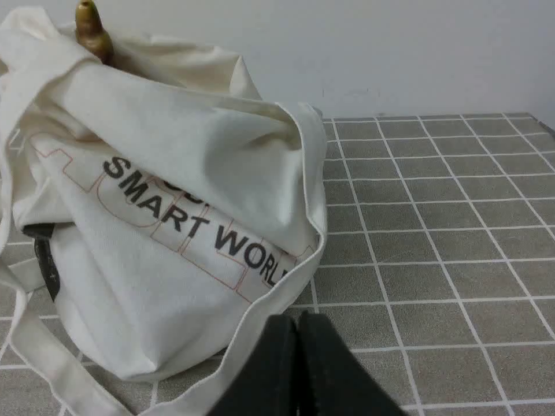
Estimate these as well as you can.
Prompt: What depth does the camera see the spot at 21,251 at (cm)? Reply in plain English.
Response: The photo places the spot at 21,251 at a depth of 39.3 centimeters.

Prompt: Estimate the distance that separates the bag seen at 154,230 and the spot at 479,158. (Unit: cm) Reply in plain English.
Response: Between the bag seen at 154,230 and the spot at 479,158, the distance is 37.0 centimeters.

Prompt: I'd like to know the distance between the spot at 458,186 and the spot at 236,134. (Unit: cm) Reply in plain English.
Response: distance from the spot at 458,186 to the spot at 236,134 is roughly 27.3 centimeters

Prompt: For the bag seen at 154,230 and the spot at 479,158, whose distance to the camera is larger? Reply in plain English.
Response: Of the bag seen at 154,230 and the spot at 479,158, the one farther from the camera is the spot at 479,158.

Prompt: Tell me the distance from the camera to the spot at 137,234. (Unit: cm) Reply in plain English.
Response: Measured from the camera, the spot at 137,234 is 26.0 centimeters away.

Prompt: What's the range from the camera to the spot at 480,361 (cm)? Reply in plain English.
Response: The range from the camera to the spot at 480,361 is 31.7 centimeters.

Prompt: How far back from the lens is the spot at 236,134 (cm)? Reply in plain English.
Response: From the lens, the spot at 236,134 is about 27.8 centimeters away.

